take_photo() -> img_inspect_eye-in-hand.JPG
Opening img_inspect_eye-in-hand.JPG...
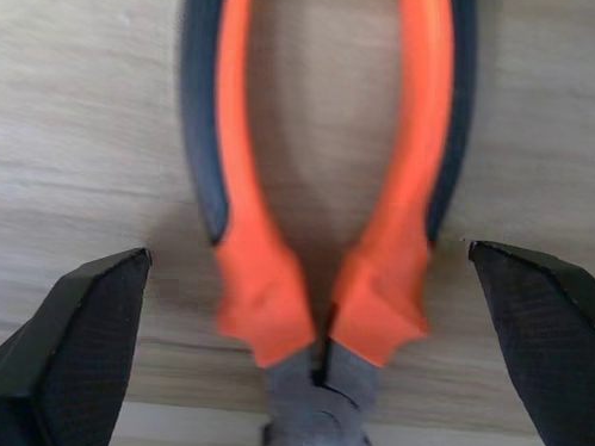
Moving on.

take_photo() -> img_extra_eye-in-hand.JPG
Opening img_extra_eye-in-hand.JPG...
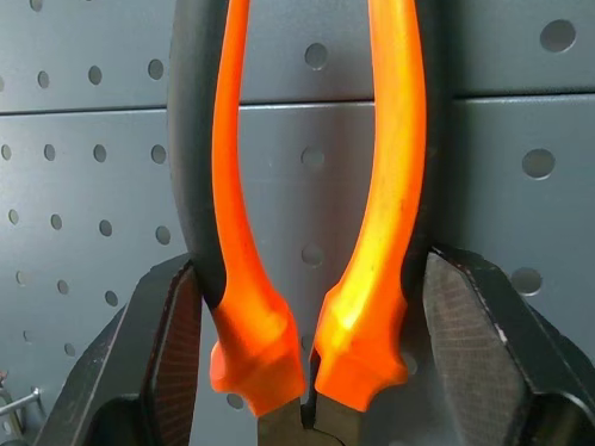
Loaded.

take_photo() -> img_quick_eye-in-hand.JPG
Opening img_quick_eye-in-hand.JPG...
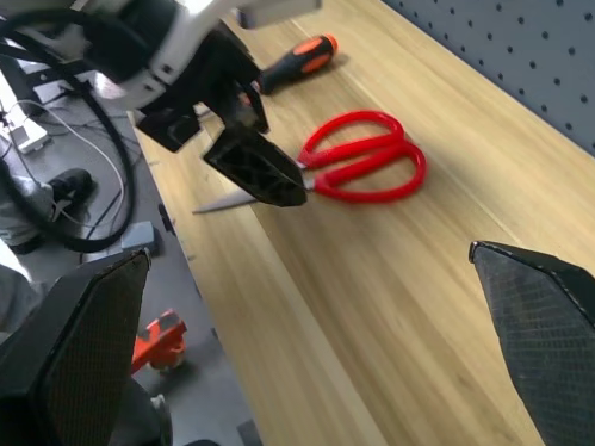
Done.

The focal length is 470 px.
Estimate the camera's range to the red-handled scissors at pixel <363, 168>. 33.8 cm.
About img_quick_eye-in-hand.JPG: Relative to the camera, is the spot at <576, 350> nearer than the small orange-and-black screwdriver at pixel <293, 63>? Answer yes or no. Yes
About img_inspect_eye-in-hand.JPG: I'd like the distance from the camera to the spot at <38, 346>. About 6.2 cm from the camera.
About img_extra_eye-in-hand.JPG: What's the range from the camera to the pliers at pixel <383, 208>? 9.0 cm or so.
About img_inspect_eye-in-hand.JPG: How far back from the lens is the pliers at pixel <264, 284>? Close to 8.9 cm.
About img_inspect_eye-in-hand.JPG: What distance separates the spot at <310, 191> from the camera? It's roughly 9.8 cm from the lens.
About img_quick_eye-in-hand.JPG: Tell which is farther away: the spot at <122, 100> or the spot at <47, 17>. The spot at <122, 100>, I'd say.
